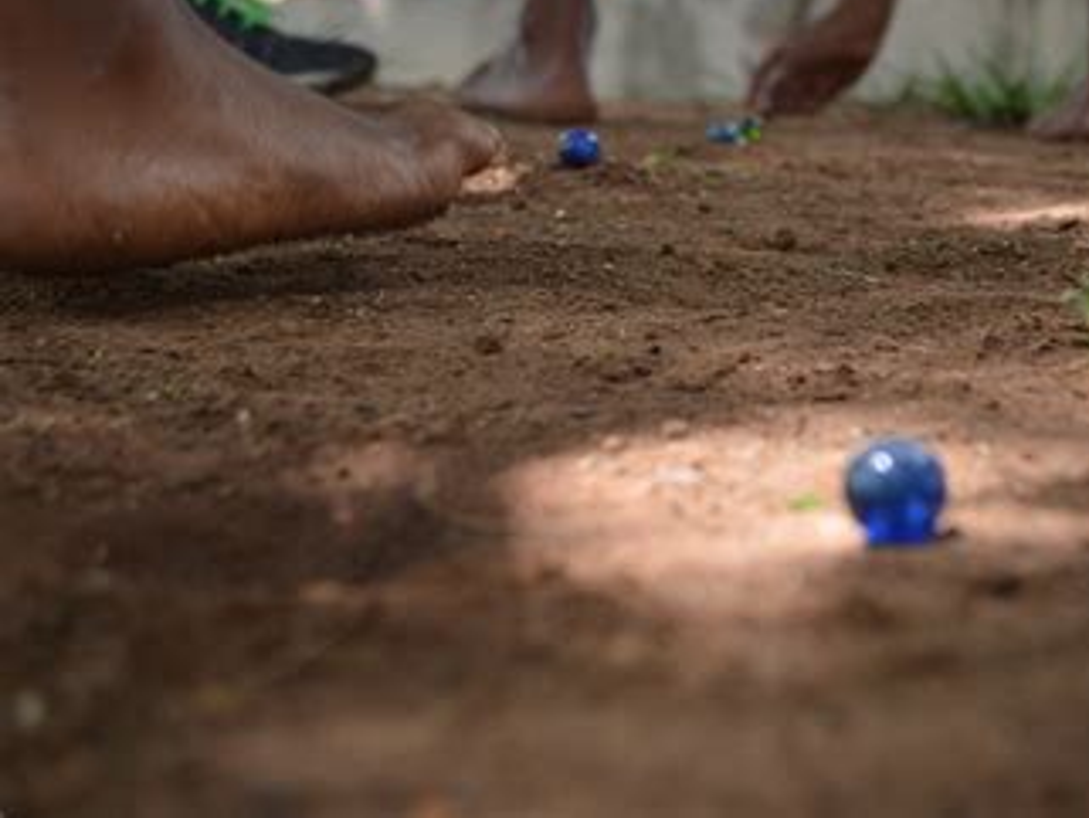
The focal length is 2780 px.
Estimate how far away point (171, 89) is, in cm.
49.1
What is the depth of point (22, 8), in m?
0.49
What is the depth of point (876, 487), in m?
0.41
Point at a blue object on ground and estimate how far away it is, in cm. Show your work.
Pixel: (897, 493)
Opposite edges: (883, 439), (907, 544)
Size in the image = √((907 − 883)² + (544 − 439)²) = 108 px
Real size ≈ 1.6 cm
Distance from the camera = focal length × real size / size in the image = 2780 × 1.6 / 108 = 41.2 cm
